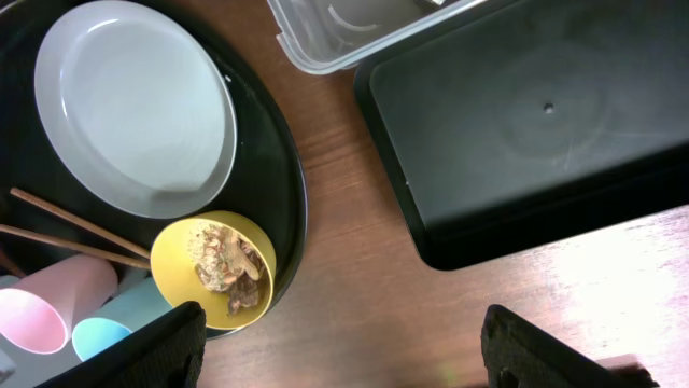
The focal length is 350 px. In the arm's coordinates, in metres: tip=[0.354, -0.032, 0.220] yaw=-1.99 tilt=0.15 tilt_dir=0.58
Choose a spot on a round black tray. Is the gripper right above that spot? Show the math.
Round black tray: pixel (264, 192)
Spot straight below the gripper: (375, 147)
Offset right in the image ≈ -0.104 m
Offset up in the image ≈ -0.047 m
Image right, in the arm's axes = (cos(yaw), sin(yaw)) = (cos(-1.99), sin(-1.99)) = (-0.407, -0.913)
Image up, in the arm's axes = (-sin(yaw), cos(yaw)) = (0.913, -0.407)
Move = offset right × image right + offset up × image up = -0.104 × (-0.407, -0.913) + (-0.047) × (0.913, -0.407) = (-0.001, 0.114) m
Target = tip + move = (0.354, -0.032) + (-0.001, 0.114) = (0.353, 0.082) m
Length of the move = √((-0.001)² + 0.114²) = 0.114 m
Lined up (within 0.02 m)? 0.114 ≥ 0.02, so no
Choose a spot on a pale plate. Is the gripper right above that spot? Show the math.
Pale plate: pixel (135, 101)
Spot straight below the gripper: (375, 147)
Offset right in the image ≈ -0.220 m
Offset up in the image ≈ 0.036 m
Image right, in the arm's axes = (cos(yaw), sin(yaw)) = (cos(-1.99), sin(-1.99)) = (-0.407, -0.913)
Image up, in the arm's axes = (-sin(yaw), cos(yaw)) = (0.913, -0.407)
Move = offset right × image right + offset up × image up = -0.220 × (-0.407, -0.913) + 0.036 × (0.913, -0.407) = (0.122, 0.186) m
Target = tip + move = (0.354, -0.032) + (0.122, 0.186) = (0.476, 0.154) m
Length of the move = √(0.122² + 0.186²) = 0.222 m
Lined up (within 0.02 m)? 0.222 ≥ 0.02, so no
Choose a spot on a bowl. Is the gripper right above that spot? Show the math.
Bowl: pixel (176, 278)
Spot straight below the gripper: (375, 147)
Offset right in the image ≈ -0.192 m
Offset up in the image ≈ -0.132 m
Image right, in the arm's axes = (cos(yaw), sin(yaw)) = (cos(-1.99), sin(-1.99)) = (-0.407, -0.913)
Image up, in the arm's axes = (-sin(yaw), cos(yaw)) = (0.913, -0.407)
Move = offset right × image right + offset up × image up = -0.192 × (-0.407, -0.913) + (-0.132) × (0.913, -0.407) = (-0.042, 0.229) m
Target = tip + move = (0.354, -0.032) + (-0.042, 0.229) = (0.312, 0.197) m
Length of the move = √((-0.042)² + 0.229²) = 0.233 m
Lined up (within 0.02 m)? 0.233 ≥ 0.02, so no
